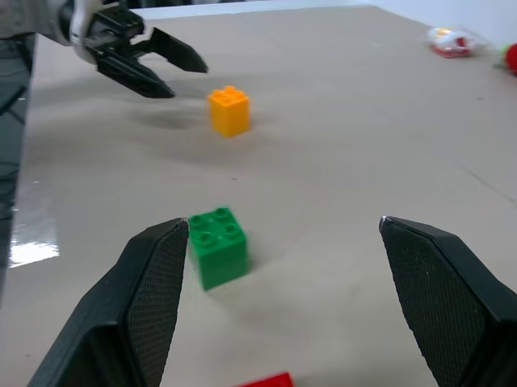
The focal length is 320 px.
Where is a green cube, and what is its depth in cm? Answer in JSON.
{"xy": [218, 243], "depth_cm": 18.3}
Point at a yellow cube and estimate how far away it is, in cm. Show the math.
Location: (229, 104)
Edges: (227, 86), (233, 135)
Apparent span = √((233 − 227)² + (135 − 86)²) = 49 px
True span ≈ 5.0 cm
Distance = focal length × true span ÷ apparent span = 320 × 5.0 ÷ 49 = 32.7 cm
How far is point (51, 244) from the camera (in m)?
0.221
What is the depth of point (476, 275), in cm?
6.5
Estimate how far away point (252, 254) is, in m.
0.220
